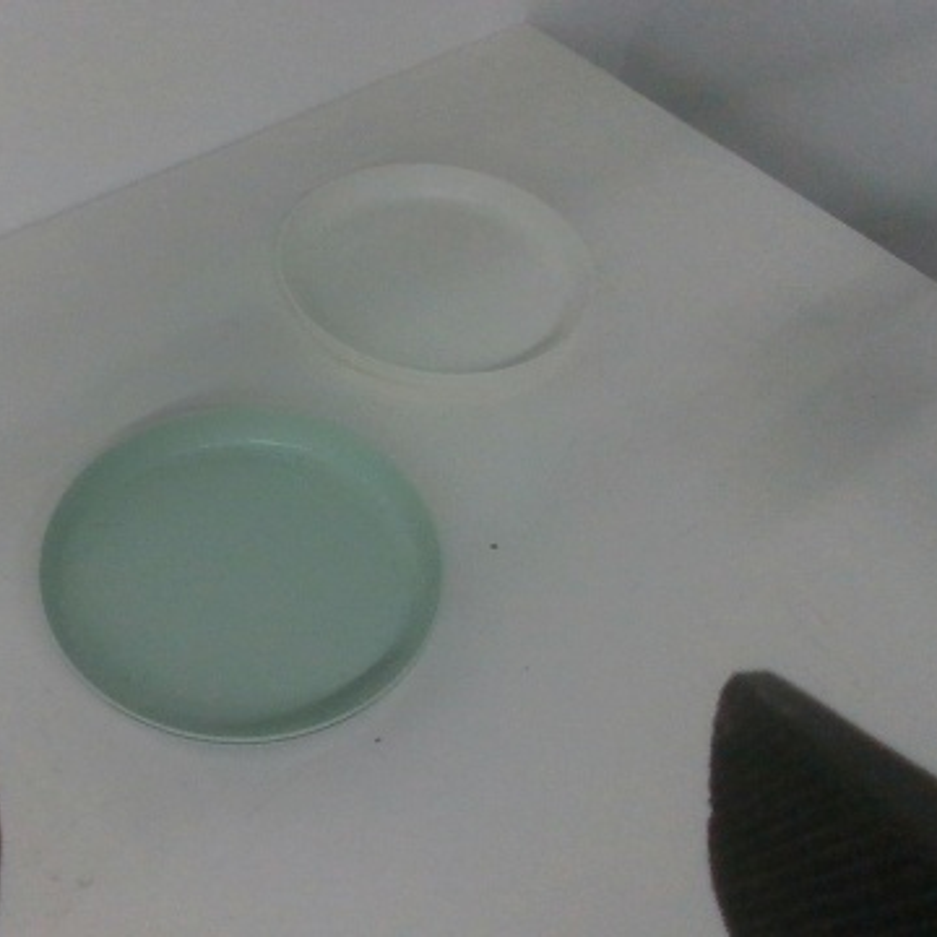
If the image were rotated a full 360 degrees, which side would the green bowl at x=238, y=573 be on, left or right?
left
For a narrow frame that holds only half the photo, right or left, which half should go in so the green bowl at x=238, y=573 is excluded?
right
